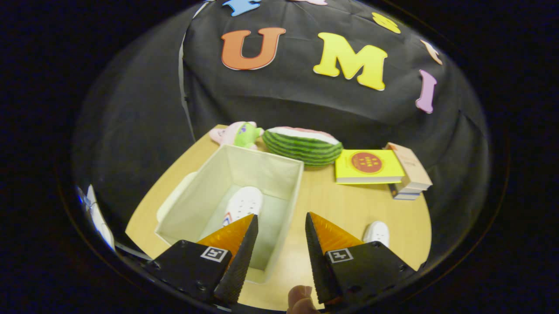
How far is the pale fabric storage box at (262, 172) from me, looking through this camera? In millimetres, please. 317
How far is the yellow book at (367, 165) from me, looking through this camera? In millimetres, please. 455
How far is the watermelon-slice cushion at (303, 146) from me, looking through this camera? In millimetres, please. 430
